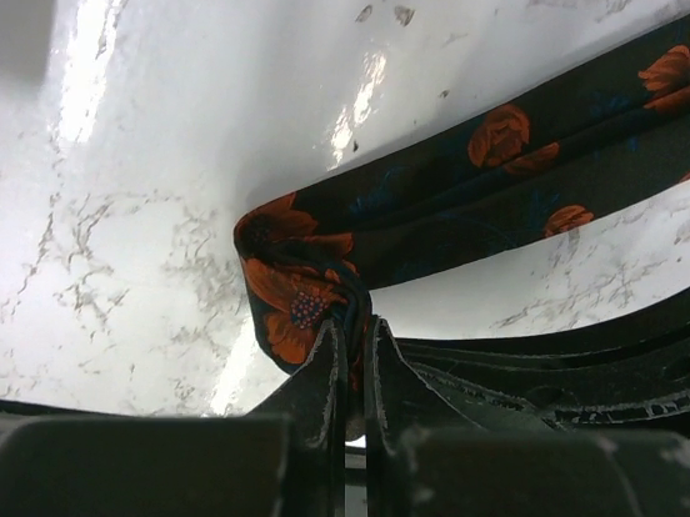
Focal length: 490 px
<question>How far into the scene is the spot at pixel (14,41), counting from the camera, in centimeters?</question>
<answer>About 12.8 cm.</answer>
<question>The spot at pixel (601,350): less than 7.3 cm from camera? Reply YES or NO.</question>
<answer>NO</answer>
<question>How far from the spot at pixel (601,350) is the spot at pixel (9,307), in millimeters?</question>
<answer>They're about 188 mm apart.</answer>
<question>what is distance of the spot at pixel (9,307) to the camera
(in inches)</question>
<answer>Estimated at 6.6 in.</answer>
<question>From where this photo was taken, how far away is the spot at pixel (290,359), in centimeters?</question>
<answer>Looks like 15.7 cm.</answer>
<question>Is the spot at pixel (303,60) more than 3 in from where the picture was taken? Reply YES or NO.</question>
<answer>YES</answer>
